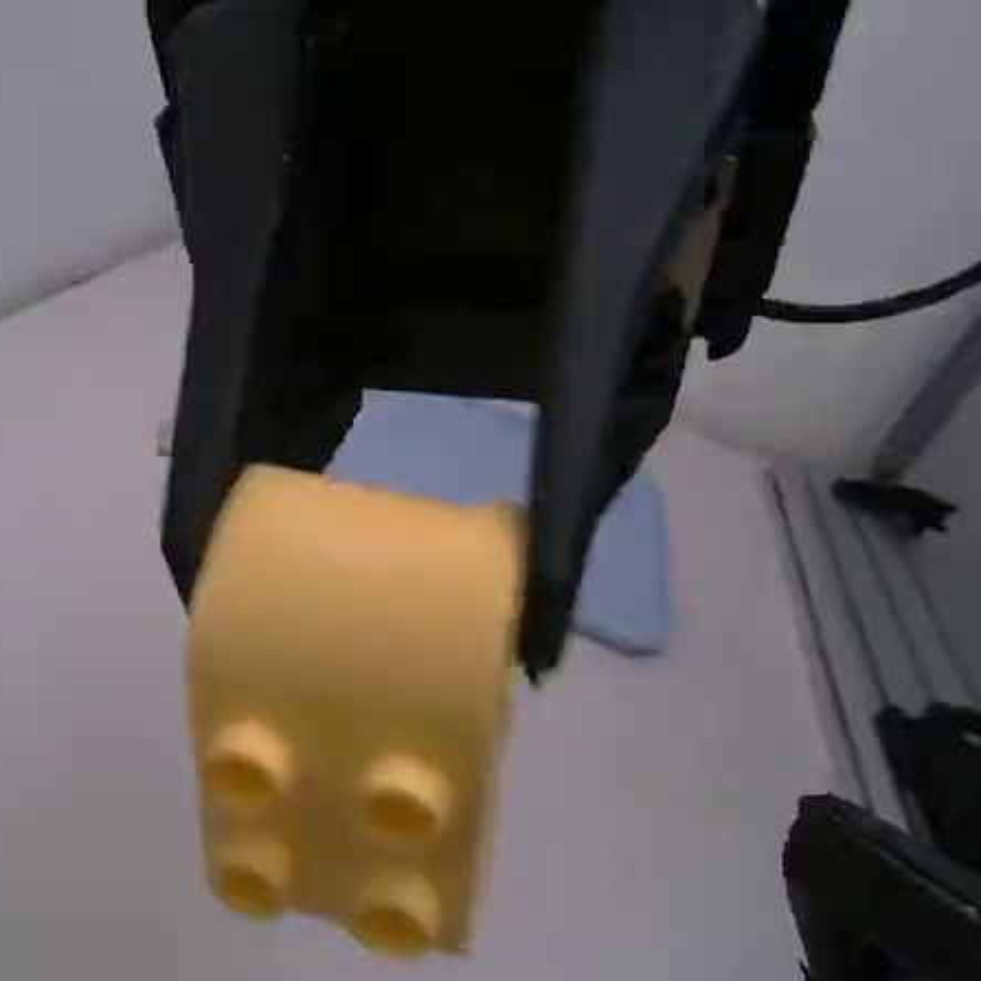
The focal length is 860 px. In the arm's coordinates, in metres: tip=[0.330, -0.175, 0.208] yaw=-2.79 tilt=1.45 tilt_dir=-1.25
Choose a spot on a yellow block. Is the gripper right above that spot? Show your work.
Yellow block: pixel (350, 661)
Spot straight below the gripper: (376, 846)
Offset right in the picture: about -0.010 m
Offset up in the picture: about -0.002 m
Picture right, in the arm's axes = (cos(yaw), sin(yaw)) = (cos(-2.79), sin(-2.79)) = (-0.939, -0.344)
Picture up, in the arm's axes = (-sin(yaw), cos(yaw)) = (0.344, -0.939)
Move = offset right * picture right + offset up * picture up = -0.010 * (-0.939, -0.344) + (-0.002) * (0.344, -0.939) = (0.009, 0.005) m
New position = tip + move = (0.330, -0.175) + (0.009, 0.005) = (0.339, -0.170) m
Distance to move = sqrt(0.009^2 + 0.005^2) = 0.010 m
Lined up (within 0.02 m)? 0.010 < 0.02, so yes
